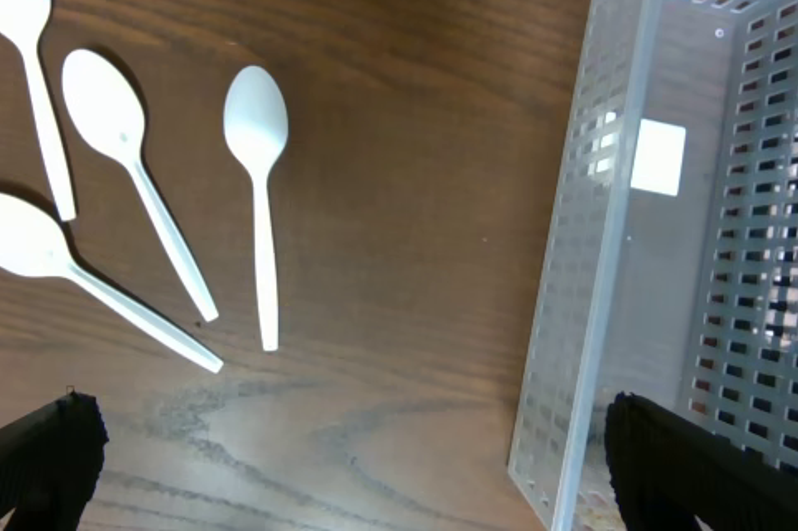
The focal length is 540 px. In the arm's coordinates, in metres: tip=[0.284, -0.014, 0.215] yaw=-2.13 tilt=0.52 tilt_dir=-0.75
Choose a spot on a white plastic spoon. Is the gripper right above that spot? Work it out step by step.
White plastic spoon: at (254, 111)
Going straight down, the gripper lands at: (304, 311)
Offset right in the picture ~ -0.032 m
Offset up in the picture ~ 0.117 m
Picture right, in the arm's axes = (cos(yaw), sin(yaw)) = (cos(-2.13), sin(-2.13)) = (-0.531, -0.848)
Picture up, in the arm's axes = (-sin(yaw), cos(yaw)) = (0.848, -0.531)
Move = offset right * picture right + offset up * picture up = -0.032 * (-0.531, -0.848) + 0.117 * (0.848, -0.531) = (0.116, -0.035) m
New position = tip + move = (0.284, -0.014) + (0.116, -0.035) = (0.400, -0.049) m
Length of the move = sqrt(0.116**2 + (-0.035)**2) = 0.121 m
Lined up (within 0.02 m)? 0.121 >= 0.02, so no
